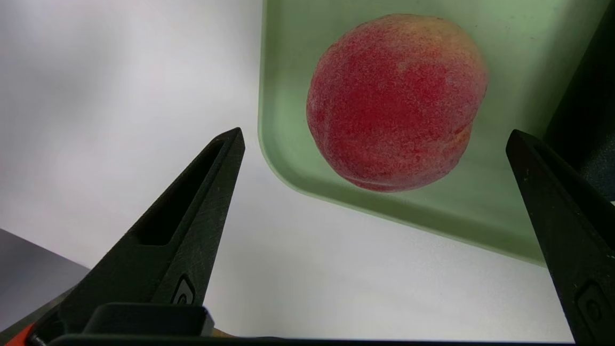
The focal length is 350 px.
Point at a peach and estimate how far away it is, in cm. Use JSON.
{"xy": [399, 82], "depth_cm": 10.8}
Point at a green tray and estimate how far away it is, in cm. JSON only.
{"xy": [527, 6], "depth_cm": 14.5}
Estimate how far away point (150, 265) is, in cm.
6.8
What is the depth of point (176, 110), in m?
0.237
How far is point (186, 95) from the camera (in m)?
0.230
